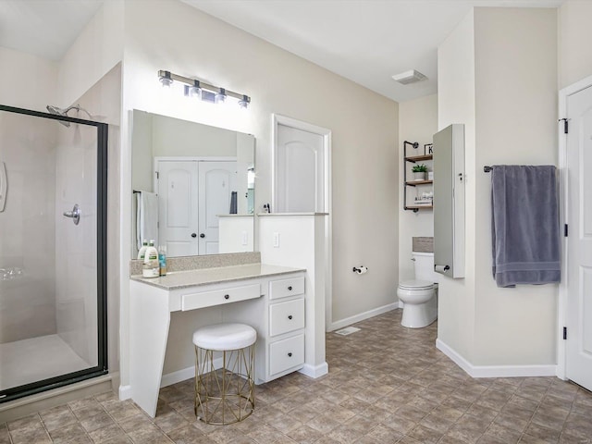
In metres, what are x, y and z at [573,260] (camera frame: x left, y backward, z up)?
(-1.97, -2.66, -0.27)

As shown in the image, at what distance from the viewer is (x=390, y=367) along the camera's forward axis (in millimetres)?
2945

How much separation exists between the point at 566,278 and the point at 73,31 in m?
4.35

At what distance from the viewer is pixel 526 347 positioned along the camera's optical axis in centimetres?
280

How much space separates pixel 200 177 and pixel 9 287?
1.54 meters

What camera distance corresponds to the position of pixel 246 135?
122 inches

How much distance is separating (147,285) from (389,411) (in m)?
1.64

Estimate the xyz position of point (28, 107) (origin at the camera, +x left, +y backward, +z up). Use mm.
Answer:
(2486, -3484, 1060)

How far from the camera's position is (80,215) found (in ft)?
8.98

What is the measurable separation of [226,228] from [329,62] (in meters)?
2.04

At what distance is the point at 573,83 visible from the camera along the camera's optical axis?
8.73ft

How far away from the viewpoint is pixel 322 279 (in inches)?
111

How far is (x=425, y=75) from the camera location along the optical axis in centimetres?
404

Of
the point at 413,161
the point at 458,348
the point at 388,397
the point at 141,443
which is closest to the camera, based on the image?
the point at 141,443

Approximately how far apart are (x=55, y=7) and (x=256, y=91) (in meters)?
1.61

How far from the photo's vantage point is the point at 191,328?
2.78m

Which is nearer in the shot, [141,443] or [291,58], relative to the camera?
[141,443]

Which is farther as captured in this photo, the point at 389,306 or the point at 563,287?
the point at 389,306

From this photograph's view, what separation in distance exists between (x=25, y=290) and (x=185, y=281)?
1.45 metres

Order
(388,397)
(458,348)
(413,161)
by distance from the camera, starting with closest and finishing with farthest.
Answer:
(388,397) → (458,348) → (413,161)

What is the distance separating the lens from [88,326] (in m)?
2.74

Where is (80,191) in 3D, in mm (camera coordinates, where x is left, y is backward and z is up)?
(1588, -2760, 228)

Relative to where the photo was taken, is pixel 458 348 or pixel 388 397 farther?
pixel 458 348
